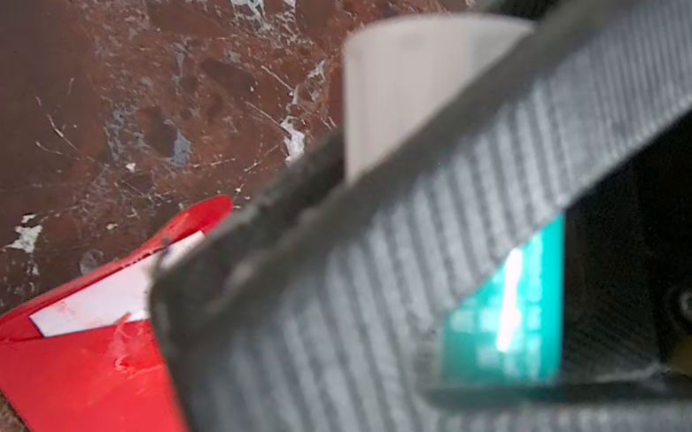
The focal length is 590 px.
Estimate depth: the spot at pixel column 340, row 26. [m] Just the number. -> 0.411
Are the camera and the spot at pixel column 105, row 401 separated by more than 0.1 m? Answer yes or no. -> Yes
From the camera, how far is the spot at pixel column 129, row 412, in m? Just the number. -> 0.233
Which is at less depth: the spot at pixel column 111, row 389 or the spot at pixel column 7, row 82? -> spot at pixel column 111, row 389
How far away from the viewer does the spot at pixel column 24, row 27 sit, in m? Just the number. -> 0.294
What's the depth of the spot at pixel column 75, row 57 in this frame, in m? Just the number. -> 0.300
